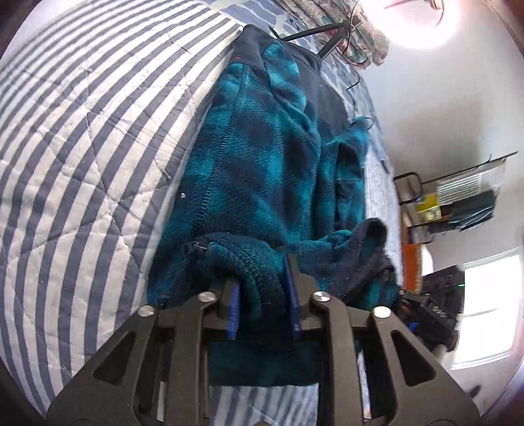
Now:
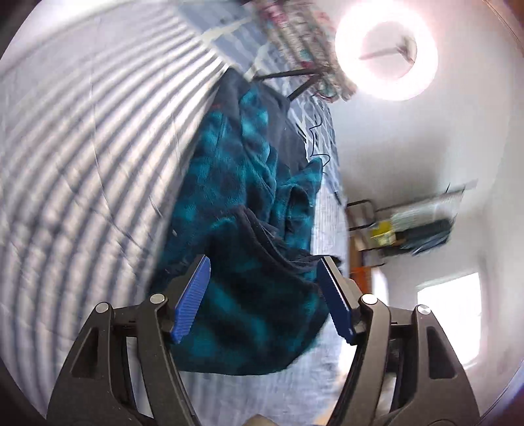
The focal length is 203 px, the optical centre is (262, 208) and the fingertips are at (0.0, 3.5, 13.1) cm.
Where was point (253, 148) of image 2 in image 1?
[285, 96]
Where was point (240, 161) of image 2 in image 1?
[271, 108]
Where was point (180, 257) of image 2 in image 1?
[192, 227]
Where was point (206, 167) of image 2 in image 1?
[226, 115]
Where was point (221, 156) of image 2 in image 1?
[245, 103]
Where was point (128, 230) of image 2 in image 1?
[125, 199]
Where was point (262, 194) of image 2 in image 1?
[304, 145]
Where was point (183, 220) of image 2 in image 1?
[196, 177]
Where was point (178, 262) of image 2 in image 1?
[190, 234]
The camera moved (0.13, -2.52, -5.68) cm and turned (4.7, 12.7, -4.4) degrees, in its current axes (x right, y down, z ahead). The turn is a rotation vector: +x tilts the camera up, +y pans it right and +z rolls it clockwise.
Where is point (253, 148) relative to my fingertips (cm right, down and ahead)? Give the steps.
Same point in image 1: (285, 96)
Lens distortion: too large to triangulate
Estimated depth ≈ 27.1 cm
Right of the camera ≈ -1.2 cm
Down from the camera ≈ -8.2 cm
From the fingertips = (right, down, depth) − fingertips = (-1.2, -8.2, 27.1) − (0.0, 3.5, 13.1) = (-1.2, -11.7, 14.0) cm
Between the fingers? no
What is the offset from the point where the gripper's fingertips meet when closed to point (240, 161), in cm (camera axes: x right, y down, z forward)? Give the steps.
Same point in image 1: (271, 108)
Lens distortion: too large to triangulate
Estimated depth ≈ 25.0 cm
Right of the camera ≈ -2.7 cm
Down from the camera ≈ -6.0 cm
From the fingertips = (right, down, depth) − fingertips = (-2.7, -6.0, 25.0) − (0.0, 3.5, 13.1) = (-2.7, -9.5, 11.9) cm
Between the fingers? no
